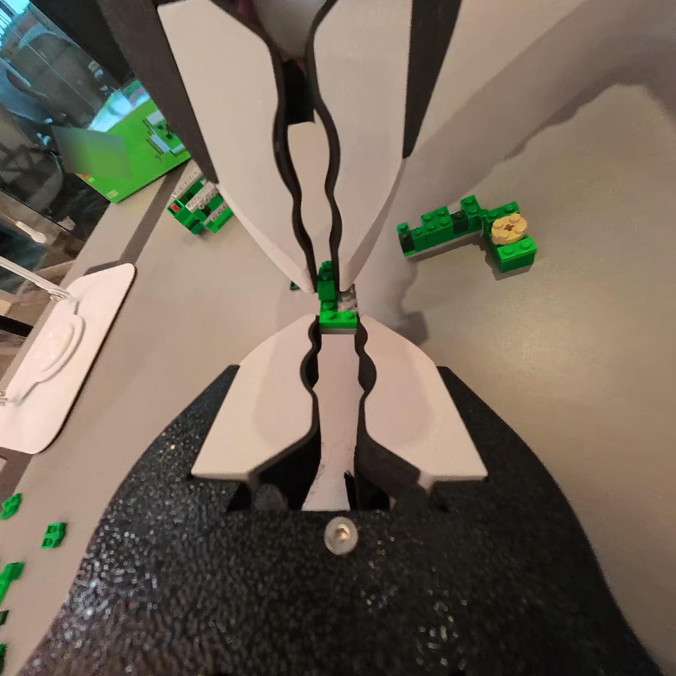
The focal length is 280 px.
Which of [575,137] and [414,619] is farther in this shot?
[575,137]

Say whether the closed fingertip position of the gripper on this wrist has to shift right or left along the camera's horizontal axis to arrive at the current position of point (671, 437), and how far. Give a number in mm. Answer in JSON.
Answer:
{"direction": "right", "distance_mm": 125}

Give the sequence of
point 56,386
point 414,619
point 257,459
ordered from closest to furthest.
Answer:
point 414,619, point 257,459, point 56,386

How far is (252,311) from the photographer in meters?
0.23

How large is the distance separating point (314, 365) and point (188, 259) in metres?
0.28

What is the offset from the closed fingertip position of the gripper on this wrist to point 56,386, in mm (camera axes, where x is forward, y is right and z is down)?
(162, -303, 61)

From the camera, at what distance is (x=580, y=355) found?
12.9 centimetres

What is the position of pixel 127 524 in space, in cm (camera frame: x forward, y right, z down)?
(5.4, -4.0, 3.6)

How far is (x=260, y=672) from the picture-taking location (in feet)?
0.12

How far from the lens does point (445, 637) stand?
0.129 ft

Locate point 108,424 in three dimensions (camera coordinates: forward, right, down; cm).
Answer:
(25.0, -20.2, 7.6)

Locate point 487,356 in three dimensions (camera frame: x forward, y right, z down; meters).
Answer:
(0.145, 0.076, 0.010)

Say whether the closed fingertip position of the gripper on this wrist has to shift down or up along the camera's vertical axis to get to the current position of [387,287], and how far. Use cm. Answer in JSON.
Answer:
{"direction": "up", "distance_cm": 2.5}

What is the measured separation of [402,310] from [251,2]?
0.459 ft

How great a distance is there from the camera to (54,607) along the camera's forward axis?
0.627 ft

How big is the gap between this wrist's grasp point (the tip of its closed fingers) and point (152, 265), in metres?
0.31

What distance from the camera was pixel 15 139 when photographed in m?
2.26

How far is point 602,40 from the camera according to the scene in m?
0.20

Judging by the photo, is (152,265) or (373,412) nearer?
(373,412)

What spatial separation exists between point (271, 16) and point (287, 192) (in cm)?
5.0

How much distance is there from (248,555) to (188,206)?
12.85 inches

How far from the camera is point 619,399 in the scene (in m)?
0.12

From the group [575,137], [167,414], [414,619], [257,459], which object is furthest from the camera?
[167,414]

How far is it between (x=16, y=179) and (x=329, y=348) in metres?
3.37

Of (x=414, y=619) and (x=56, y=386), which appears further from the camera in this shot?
(x=56, y=386)

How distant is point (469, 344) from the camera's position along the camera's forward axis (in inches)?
5.95

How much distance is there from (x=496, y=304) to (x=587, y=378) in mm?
52
